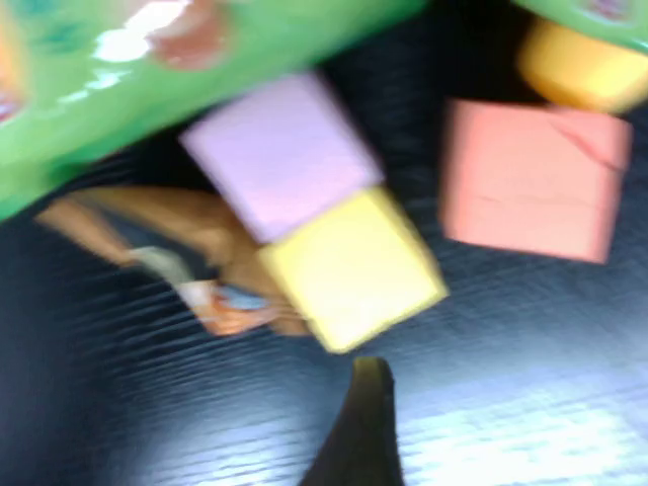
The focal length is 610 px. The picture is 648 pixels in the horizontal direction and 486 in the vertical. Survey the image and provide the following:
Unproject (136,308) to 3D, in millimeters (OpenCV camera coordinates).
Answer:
(-64, 20, 214)

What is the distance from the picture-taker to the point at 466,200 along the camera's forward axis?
17.0cm

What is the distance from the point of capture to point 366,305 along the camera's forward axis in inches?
6.97

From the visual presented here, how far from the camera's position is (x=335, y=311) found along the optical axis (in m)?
0.178

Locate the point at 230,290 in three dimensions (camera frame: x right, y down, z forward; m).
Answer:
(-0.026, 0.011, 0.180)

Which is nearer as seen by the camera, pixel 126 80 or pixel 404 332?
pixel 126 80

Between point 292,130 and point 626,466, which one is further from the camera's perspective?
point 626,466

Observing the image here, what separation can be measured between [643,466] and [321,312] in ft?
0.404

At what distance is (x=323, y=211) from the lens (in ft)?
0.561

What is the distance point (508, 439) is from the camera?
0.685 feet

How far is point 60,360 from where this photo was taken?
0.727ft

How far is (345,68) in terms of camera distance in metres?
0.185

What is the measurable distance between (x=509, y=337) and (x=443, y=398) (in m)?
0.030

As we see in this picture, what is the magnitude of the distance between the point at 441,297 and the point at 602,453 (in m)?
0.076

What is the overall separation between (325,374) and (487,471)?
0.065 meters

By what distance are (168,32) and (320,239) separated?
0.218 ft

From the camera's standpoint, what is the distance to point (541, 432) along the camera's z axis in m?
0.207

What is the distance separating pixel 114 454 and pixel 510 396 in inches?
5.67

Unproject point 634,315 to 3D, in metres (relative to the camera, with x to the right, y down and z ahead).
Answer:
(0.099, 0.020, 0.195)

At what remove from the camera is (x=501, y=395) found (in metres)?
0.206
